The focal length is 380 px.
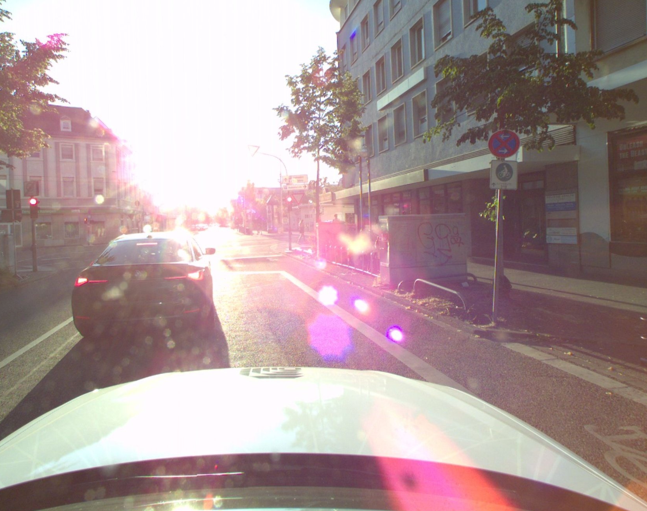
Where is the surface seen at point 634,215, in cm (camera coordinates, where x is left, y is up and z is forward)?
(-658, 92, 936)

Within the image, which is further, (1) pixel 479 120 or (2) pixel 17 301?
(2) pixel 17 301

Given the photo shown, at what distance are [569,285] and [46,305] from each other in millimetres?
10971

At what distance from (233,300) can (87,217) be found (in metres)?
34.6

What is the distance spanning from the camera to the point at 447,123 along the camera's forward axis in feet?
23.5

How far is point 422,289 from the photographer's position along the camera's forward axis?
858 centimetres

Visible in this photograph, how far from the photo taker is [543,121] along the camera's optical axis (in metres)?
6.78

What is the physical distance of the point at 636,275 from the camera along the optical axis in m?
9.41

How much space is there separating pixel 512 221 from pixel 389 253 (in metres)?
7.47

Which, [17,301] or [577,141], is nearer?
[17,301]

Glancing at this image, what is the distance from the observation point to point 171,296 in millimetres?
4480

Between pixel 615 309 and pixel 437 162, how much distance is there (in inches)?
399

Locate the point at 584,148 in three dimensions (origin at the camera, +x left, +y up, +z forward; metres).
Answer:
(-6.19, 2.62, 10.12)

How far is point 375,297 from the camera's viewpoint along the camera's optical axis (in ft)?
26.9

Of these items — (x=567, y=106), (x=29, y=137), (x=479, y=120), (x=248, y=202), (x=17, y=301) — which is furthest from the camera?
(x=248, y=202)

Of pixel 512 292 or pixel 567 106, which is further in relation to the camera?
pixel 512 292

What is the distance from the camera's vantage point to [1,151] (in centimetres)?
925

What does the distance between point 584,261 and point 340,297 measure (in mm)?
6391

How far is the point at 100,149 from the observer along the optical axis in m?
36.7

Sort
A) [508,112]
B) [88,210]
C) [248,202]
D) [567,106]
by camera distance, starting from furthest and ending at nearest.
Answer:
[248,202], [88,210], [508,112], [567,106]

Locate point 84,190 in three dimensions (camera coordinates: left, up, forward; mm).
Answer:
(25082, 6585, 35845)

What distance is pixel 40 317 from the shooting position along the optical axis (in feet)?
20.7

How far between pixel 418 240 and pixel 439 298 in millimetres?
2286
